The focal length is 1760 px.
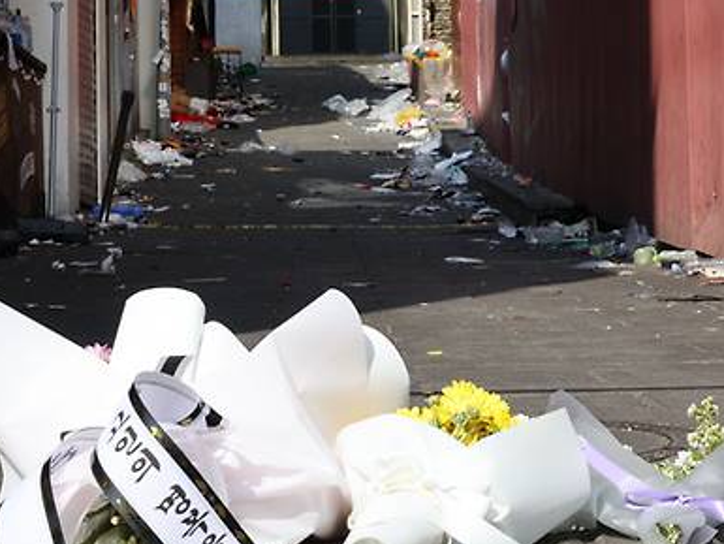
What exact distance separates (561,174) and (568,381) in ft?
33.7

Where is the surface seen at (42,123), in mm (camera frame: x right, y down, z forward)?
(-2732, -1270, 14925)

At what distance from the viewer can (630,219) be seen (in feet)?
41.5

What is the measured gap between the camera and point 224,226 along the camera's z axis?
14505 millimetres

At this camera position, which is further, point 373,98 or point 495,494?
point 373,98

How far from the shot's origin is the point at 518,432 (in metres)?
3.25

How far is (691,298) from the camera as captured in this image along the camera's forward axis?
874 cm

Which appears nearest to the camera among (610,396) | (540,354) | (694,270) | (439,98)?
(610,396)

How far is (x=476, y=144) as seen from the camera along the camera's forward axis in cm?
2237

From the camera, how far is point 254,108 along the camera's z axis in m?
29.9

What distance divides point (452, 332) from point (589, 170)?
7.20m

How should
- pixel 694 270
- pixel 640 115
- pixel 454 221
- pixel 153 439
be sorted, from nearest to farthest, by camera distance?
pixel 153 439 → pixel 694 270 → pixel 640 115 → pixel 454 221

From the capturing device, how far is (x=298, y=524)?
3.25 m

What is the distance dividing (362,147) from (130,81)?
3.68 meters

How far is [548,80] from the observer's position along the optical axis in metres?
16.8

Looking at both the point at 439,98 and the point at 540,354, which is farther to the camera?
the point at 439,98

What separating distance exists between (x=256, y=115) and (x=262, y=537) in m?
26.0

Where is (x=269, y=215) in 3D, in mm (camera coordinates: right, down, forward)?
(-824, -505, 15723)

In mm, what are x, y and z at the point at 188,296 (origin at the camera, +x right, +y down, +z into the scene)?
(-341, 48, 3456)

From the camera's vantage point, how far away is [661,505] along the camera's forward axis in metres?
3.28

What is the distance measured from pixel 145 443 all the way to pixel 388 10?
38.2 m

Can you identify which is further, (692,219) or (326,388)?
(692,219)

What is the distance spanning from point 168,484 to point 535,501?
0.71m
